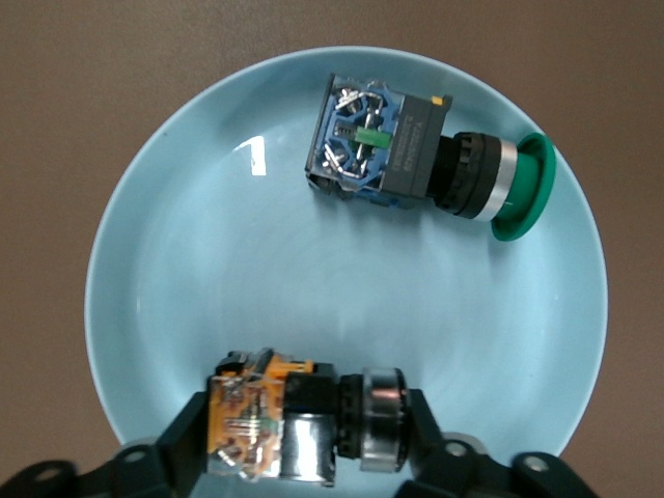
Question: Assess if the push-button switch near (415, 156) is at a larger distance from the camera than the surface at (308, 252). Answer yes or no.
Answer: No

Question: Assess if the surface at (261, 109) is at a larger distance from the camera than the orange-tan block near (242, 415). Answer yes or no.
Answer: Yes

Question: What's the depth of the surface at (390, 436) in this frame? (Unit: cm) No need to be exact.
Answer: Approximately 12 centimeters

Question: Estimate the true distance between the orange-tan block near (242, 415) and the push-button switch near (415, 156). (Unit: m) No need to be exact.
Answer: Approximately 0.10 meters

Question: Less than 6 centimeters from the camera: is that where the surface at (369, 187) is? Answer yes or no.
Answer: No

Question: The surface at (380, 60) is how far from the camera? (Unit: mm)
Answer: Approximately 138 millimeters

